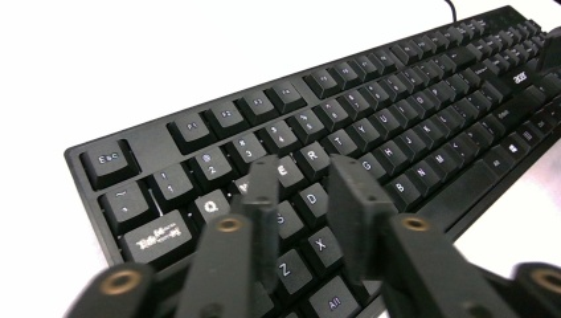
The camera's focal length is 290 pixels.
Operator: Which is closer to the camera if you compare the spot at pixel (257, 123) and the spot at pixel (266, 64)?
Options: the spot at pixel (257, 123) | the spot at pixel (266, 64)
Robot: the spot at pixel (257, 123)
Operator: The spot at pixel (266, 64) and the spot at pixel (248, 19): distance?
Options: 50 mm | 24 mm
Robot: 50 mm
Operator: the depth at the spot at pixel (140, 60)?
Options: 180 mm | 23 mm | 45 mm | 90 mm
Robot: 180 mm
